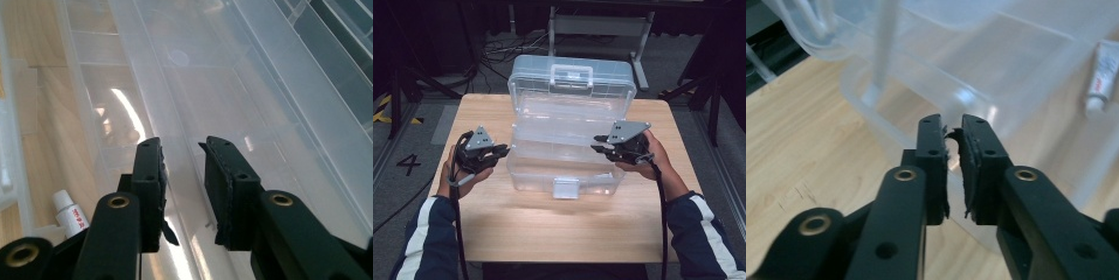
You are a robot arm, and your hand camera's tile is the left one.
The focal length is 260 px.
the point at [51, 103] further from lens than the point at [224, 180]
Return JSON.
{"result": true}
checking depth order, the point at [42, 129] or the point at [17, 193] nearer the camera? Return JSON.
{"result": "point at [17, 193]"}
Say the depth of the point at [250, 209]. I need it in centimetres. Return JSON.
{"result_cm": 7.9}
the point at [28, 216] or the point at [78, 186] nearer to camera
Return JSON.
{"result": "point at [28, 216]"}
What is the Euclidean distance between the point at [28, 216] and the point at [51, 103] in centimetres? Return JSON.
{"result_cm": 18.8}
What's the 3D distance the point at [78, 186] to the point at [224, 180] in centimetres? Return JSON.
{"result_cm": 20.6}
